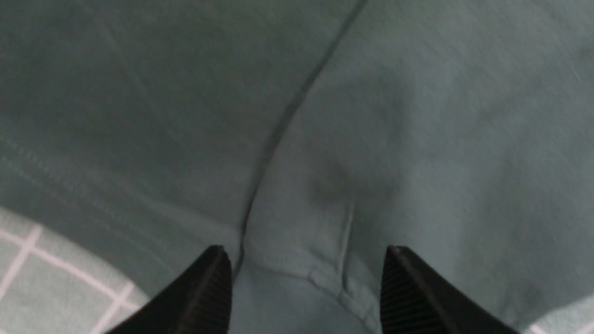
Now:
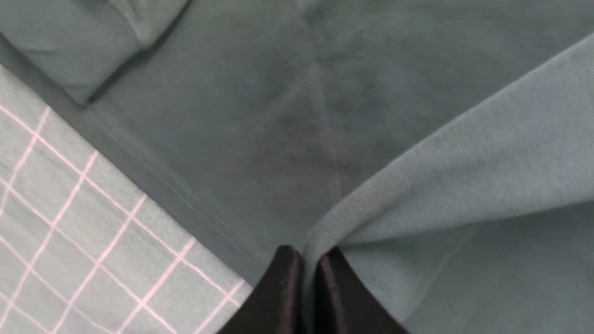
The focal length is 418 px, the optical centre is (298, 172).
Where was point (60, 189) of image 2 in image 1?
out of view
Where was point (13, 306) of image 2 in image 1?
out of view
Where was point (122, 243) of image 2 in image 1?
out of view
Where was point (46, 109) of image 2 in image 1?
out of view
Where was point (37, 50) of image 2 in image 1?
out of view
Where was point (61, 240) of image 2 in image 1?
out of view
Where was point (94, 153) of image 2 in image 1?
out of view
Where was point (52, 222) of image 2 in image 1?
out of view
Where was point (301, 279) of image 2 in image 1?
on the gripper
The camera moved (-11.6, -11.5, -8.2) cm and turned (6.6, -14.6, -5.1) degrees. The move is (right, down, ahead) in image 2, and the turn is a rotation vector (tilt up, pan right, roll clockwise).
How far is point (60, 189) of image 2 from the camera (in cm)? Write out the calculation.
Match in image 1: out of view, so can't triangulate
Depth by eye ≈ 26.7 cm
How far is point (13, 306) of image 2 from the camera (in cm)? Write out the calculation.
Match in image 1: out of view, so can't triangulate
Depth by eye ≈ 31.6 cm
